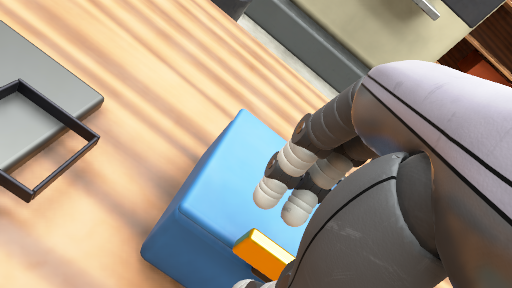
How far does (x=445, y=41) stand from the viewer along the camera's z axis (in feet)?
8.928

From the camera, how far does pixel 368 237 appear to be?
0.246ft

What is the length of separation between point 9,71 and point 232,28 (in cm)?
38.9

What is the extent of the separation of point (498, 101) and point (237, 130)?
24.3 centimetres

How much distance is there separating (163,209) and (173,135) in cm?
8.9

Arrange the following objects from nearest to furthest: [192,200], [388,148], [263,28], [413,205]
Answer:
[413,205] < [388,148] < [192,200] < [263,28]

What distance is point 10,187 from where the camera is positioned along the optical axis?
226mm

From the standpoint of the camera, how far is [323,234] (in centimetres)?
8.4

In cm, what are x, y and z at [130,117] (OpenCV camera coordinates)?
(-12.0, -2.5, 34.9)

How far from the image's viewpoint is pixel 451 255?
0.061m

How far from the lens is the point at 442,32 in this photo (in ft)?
8.841

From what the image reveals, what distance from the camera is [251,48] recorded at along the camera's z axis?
0.610m

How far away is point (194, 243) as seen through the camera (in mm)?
238

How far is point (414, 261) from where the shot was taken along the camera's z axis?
0.236 feet

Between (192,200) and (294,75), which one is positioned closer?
(192,200)

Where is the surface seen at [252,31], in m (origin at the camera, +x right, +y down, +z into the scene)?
(-0.026, -0.841, 2.737)

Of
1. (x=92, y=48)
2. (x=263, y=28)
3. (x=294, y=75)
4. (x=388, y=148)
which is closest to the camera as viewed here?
(x=388, y=148)

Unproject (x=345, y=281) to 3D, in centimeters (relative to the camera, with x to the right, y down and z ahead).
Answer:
(2.0, 3.0, 8.0)

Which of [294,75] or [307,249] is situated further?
[294,75]

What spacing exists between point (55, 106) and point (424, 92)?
0.884 feet

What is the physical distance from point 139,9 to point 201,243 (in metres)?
0.360

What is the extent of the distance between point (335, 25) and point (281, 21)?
16.93 inches

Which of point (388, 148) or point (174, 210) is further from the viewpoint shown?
point (174, 210)
